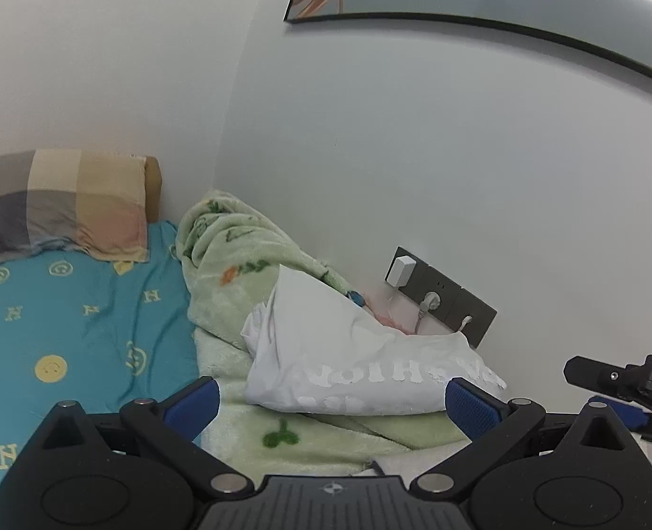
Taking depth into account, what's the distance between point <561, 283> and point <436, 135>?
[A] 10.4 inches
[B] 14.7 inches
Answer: B
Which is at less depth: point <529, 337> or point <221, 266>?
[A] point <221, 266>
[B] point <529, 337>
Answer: B
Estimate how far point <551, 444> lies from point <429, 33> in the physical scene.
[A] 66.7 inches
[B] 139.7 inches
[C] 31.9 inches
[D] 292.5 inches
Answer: C
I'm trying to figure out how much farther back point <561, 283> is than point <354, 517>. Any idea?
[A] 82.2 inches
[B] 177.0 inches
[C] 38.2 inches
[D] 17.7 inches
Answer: D
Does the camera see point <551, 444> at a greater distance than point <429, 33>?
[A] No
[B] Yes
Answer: A
